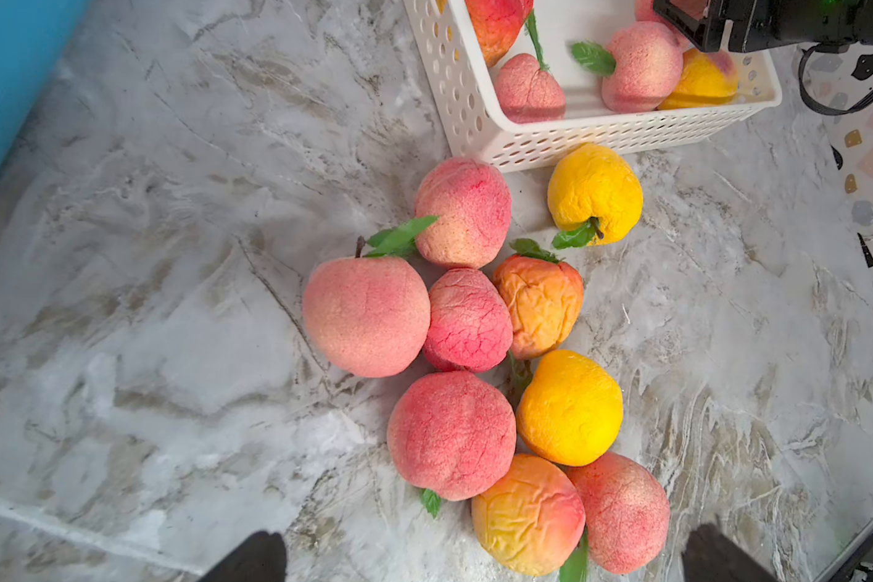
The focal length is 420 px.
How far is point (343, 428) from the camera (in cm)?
25.8
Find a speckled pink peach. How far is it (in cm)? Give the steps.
Location: (451, 424)
Edges: (393, 408), (511, 459)
Size in the image = √((511 - 393)² + (459 - 408)²) = 129 px
Actual size ≈ 7.1 cm
Depth = focal length × actual size / size in the image = 420 × 7.1 / 129 = 23.1 cm
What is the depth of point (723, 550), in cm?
8.2
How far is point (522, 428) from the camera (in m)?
0.270
